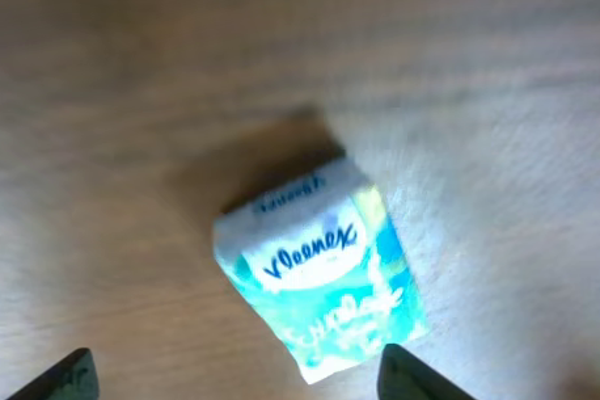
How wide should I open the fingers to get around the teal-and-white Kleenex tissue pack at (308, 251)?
5.1 cm
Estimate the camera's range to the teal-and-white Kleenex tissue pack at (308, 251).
12.6 cm
